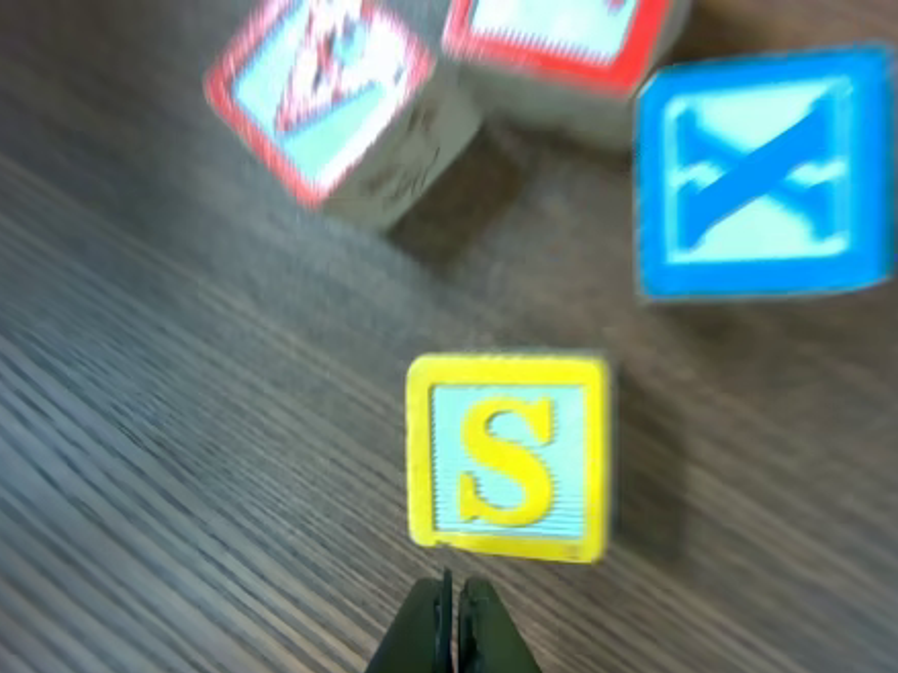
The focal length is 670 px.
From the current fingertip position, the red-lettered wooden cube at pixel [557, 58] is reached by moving 1 cm right, 7 cm up and 3 cm forward.
